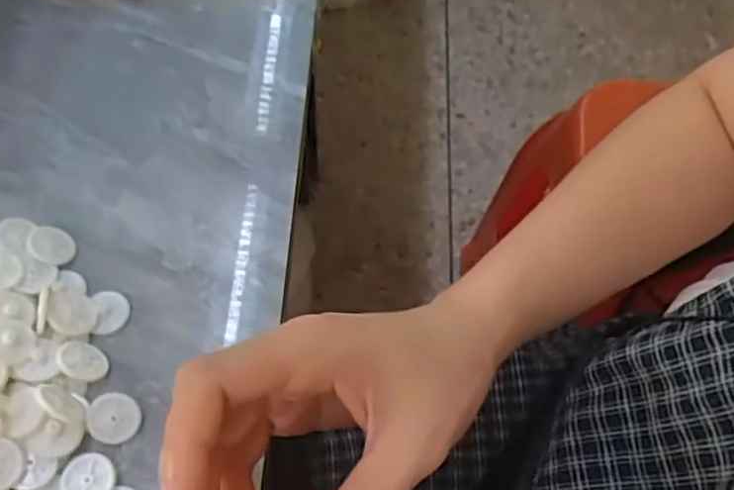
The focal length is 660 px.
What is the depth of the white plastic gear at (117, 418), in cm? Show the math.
Opposite edges: (86, 418), (142, 418)
Actual size ≈ 2.4 cm
Size in the image = 142 - 86 = 56 px
Depth = focal length · actual size / size in the image = 660 · 2.4 / 56 = 28.3 cm
